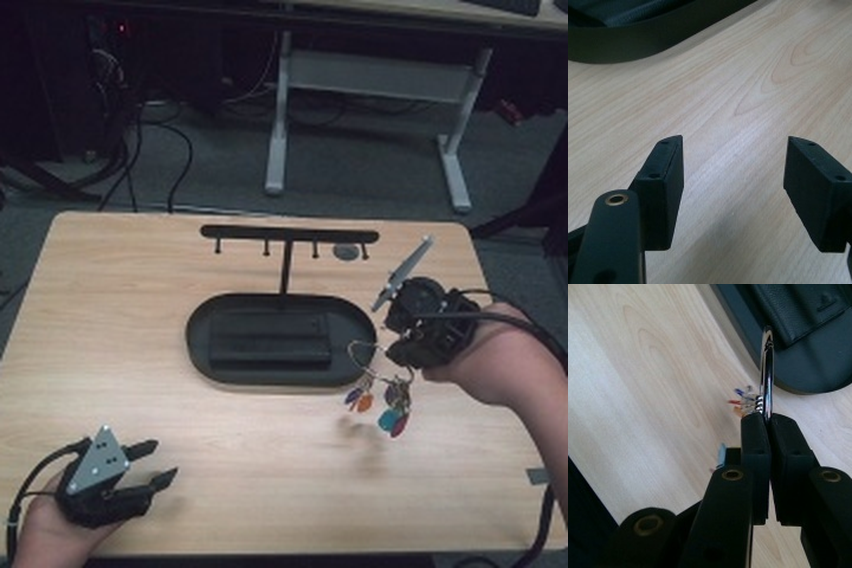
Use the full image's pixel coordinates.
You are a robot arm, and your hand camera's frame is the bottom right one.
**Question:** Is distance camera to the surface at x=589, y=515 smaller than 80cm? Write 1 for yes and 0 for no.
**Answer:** 1

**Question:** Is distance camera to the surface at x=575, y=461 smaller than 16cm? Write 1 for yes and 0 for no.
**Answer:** 0

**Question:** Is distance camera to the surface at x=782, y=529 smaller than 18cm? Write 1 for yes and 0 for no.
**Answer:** 0

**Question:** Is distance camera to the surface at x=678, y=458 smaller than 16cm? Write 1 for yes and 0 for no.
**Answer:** 0

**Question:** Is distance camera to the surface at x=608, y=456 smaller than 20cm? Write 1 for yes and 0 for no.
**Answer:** 0

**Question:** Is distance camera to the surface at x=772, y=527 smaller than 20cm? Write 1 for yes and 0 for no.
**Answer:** 0

